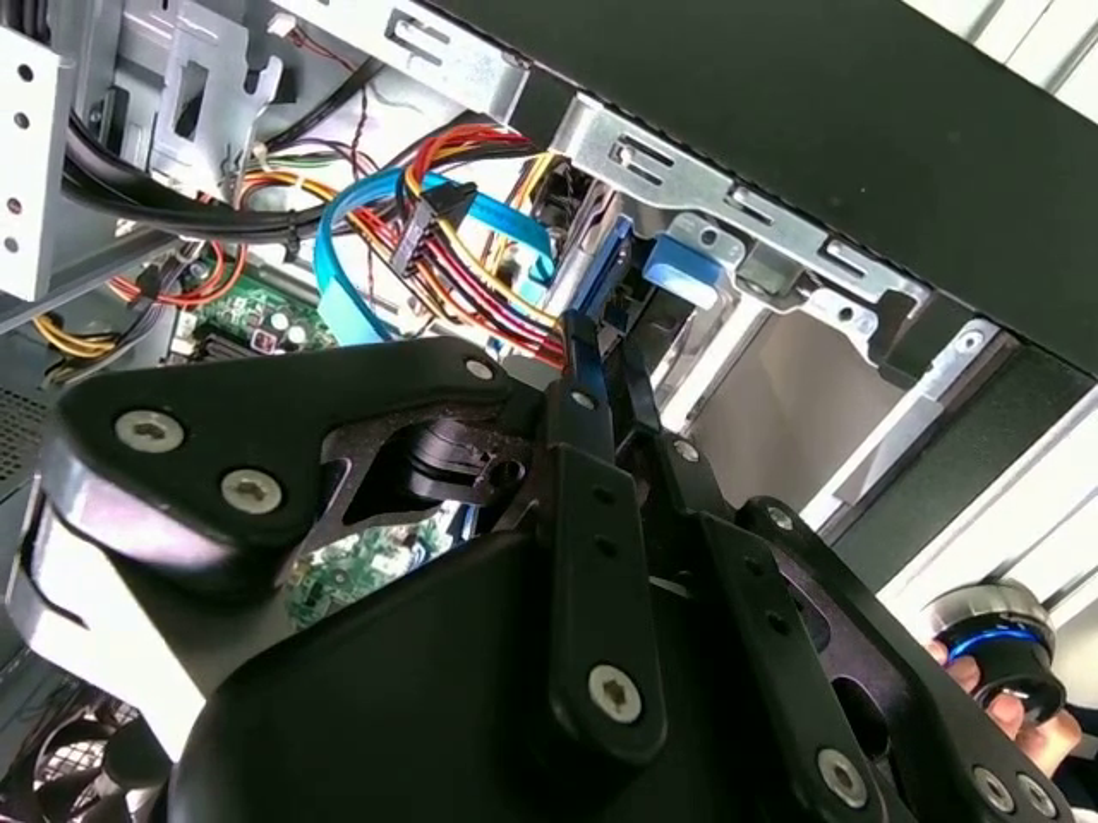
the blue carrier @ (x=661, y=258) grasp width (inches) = 0.4
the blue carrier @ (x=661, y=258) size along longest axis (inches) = 0.7
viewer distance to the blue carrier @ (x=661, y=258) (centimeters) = 14.7
